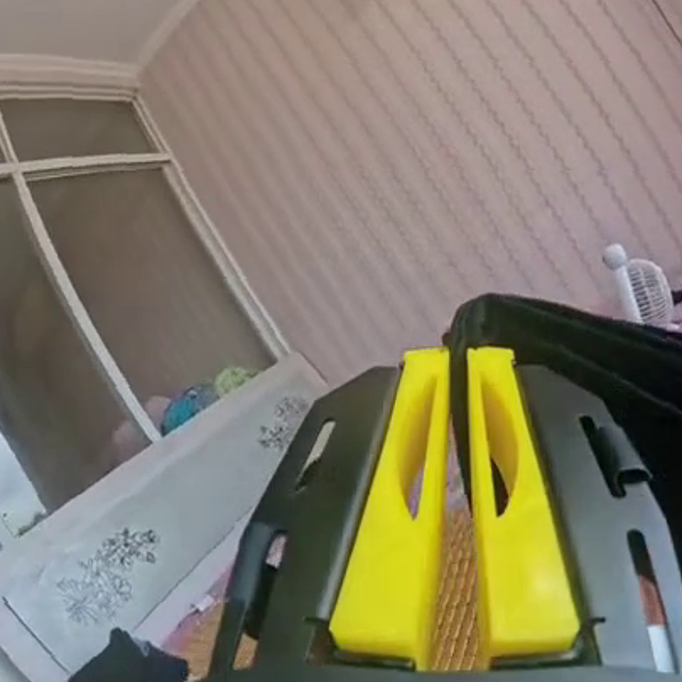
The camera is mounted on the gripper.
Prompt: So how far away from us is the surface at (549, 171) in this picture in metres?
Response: 1.83 m

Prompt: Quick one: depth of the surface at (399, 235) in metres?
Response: 2.24 m

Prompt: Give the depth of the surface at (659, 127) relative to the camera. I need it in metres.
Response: 1.55 m

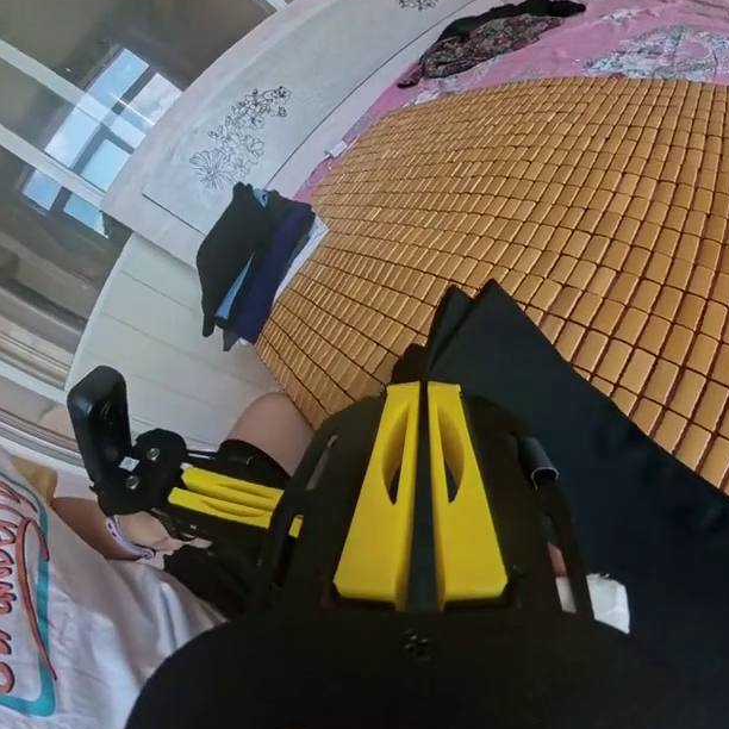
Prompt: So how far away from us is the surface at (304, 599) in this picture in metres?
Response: 0.06 m

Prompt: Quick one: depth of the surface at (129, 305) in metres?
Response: 1.14 m

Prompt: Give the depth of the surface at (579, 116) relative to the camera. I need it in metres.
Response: 0.41 m

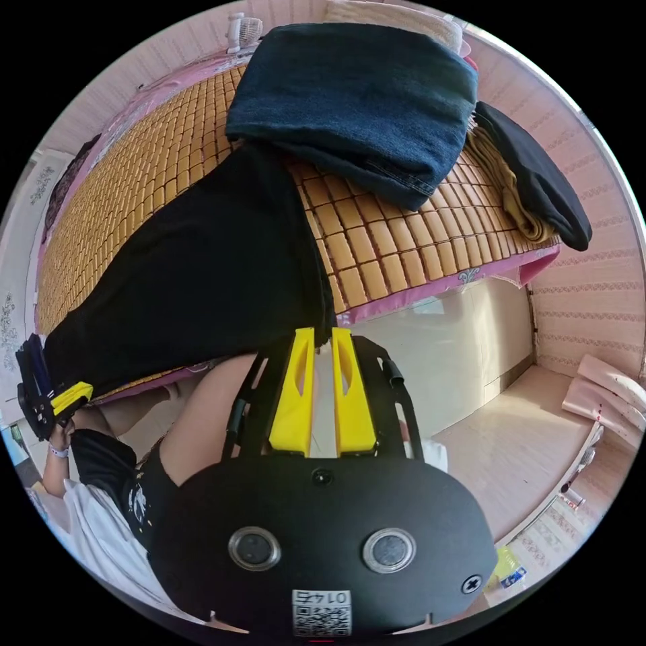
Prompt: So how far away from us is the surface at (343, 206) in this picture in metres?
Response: 0.19 m

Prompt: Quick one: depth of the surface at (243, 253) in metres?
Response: 0.20 m

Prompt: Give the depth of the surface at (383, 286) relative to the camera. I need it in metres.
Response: 0.20 m

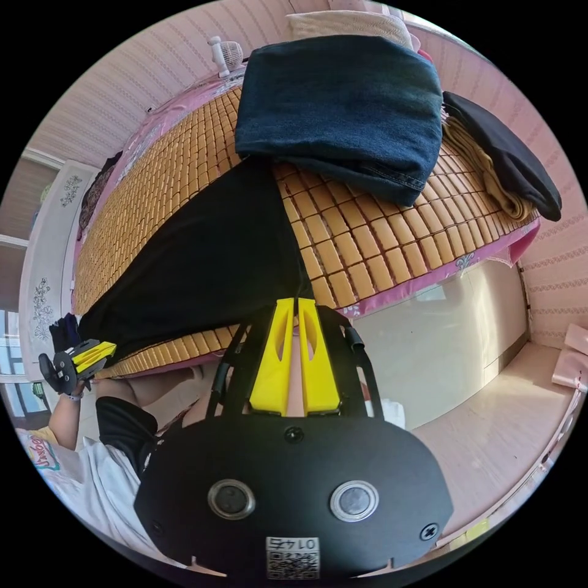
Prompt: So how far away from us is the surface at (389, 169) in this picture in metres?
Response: 0.15 m

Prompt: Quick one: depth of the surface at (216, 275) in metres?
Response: 0.22 m

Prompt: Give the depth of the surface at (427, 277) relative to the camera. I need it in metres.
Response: 0.18 m

